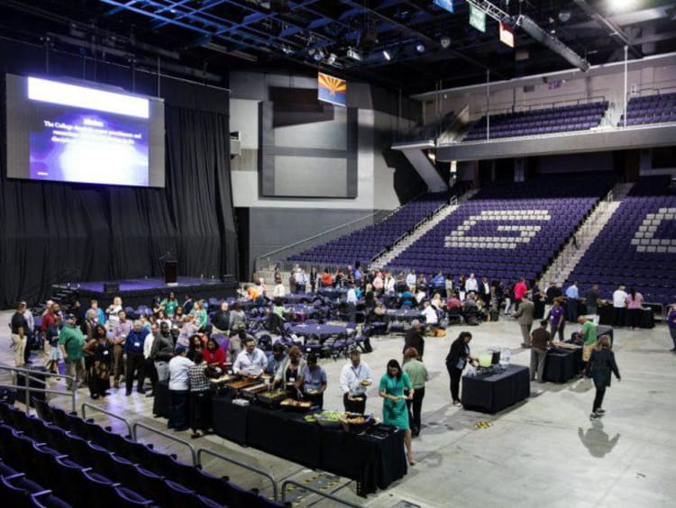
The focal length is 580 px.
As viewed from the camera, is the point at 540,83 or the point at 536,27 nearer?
the point at 536,27

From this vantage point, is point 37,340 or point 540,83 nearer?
point 37,340

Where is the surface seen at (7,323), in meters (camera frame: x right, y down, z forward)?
(-10.12, 2.14, 17.70)

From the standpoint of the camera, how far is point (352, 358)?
7.56m

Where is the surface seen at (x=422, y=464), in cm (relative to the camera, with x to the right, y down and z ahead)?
(105, 261, 716)

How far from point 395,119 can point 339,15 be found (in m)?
11.7

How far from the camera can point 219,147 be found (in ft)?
91.1

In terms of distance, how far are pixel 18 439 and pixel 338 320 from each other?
13.0 meters

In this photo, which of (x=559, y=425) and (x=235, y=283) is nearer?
(x=559, y=425)

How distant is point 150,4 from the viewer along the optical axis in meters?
20.8

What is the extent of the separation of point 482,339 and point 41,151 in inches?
635

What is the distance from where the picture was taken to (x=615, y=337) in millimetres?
15828

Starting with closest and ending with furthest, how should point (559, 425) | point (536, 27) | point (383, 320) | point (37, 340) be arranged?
point (559, 425) → point (37, 340) → point (383, 320) → point (536, 27)

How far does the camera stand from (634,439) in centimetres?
796

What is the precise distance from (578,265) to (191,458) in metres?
17.8

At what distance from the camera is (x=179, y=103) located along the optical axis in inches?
1023

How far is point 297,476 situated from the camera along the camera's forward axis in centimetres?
690

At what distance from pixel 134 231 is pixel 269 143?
837 cm

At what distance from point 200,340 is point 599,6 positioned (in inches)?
830

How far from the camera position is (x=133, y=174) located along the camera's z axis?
74.9ft

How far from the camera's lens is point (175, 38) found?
82.2 feet

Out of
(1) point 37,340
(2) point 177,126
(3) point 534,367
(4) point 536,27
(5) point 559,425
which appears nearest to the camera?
(5) point 559,425

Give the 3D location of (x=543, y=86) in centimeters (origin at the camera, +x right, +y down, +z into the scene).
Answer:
(1130, -926, 3183)
